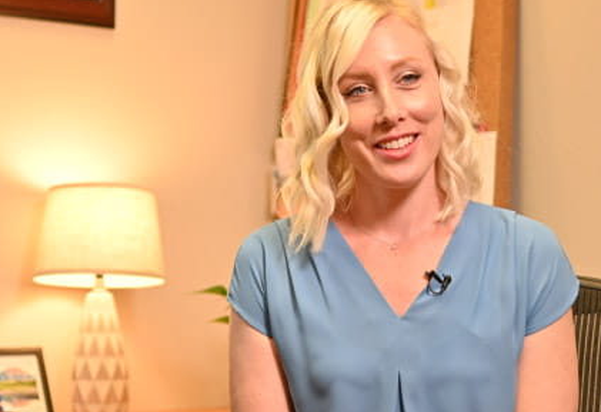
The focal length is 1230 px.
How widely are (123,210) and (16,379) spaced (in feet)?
1.40

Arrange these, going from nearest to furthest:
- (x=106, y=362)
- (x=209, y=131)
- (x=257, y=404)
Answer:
(x=257, y=404) → (x=106, y=362) → (x=209, y=131)

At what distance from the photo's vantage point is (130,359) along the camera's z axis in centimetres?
289

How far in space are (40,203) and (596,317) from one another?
1388mm

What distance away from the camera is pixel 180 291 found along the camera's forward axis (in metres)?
2.99

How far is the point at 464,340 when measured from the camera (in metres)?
1.67

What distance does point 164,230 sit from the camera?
2.97 metres

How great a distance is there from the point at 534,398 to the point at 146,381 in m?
1.40

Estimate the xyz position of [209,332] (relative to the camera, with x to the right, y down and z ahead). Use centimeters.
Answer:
(-22, 31, 303)

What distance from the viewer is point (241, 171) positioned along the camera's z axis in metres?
3.13

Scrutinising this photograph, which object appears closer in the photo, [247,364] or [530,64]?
[247,364]

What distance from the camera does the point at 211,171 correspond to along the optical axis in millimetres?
3068

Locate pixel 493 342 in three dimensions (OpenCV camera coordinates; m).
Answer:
(0.26, 0.18, 1.67)

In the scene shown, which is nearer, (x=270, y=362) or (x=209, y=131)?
(x=270, y=362)

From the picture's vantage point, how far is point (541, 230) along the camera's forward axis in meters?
1.77

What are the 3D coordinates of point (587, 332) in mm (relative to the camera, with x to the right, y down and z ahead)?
(421, 187, 1851)

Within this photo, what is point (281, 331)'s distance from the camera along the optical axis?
1.71 m

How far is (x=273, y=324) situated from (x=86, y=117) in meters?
1.27

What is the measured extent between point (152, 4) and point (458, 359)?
1.60 metres

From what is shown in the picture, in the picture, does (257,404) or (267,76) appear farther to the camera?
(267,76)

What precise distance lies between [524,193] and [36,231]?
3.56 feet

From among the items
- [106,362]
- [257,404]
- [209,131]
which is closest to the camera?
[257,404]

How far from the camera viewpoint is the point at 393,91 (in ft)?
5.75
